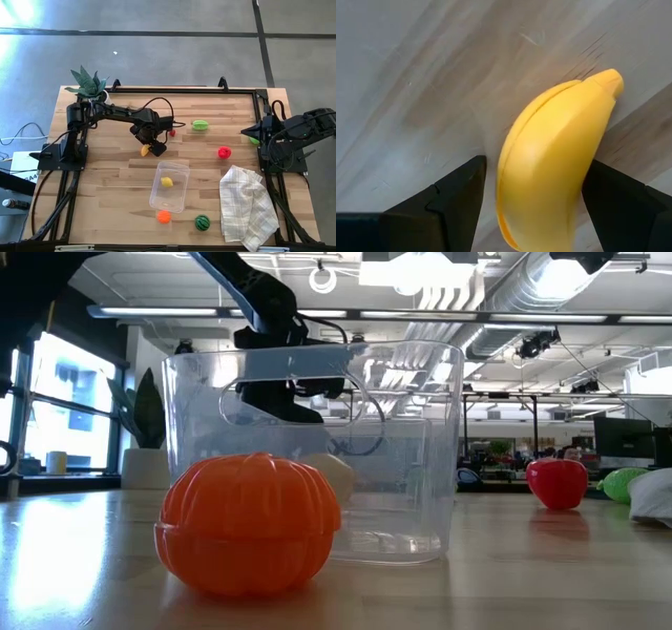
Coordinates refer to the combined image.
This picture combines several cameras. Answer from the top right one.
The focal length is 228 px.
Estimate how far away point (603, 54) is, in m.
0.084
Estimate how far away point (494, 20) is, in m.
0.076
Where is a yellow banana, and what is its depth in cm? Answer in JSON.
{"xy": [552, 155], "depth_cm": 8.2}
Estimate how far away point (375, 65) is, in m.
0.081
